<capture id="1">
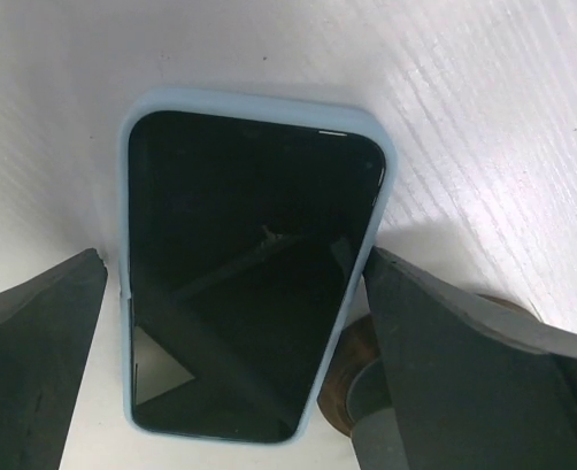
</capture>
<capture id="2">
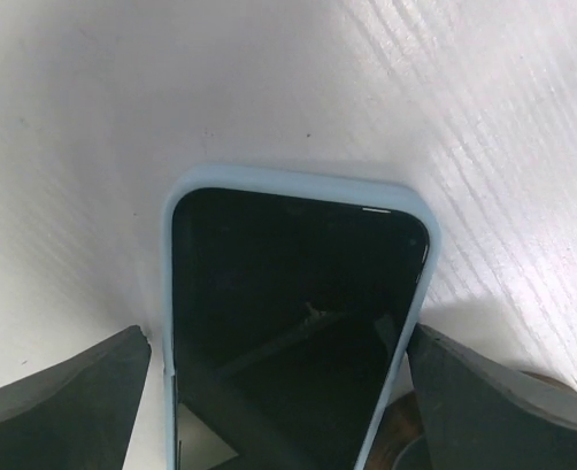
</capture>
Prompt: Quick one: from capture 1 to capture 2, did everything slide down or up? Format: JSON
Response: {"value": "down"}

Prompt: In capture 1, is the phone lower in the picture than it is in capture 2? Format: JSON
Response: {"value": "no"}

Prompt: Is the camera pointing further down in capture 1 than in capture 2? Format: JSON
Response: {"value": "yes"}

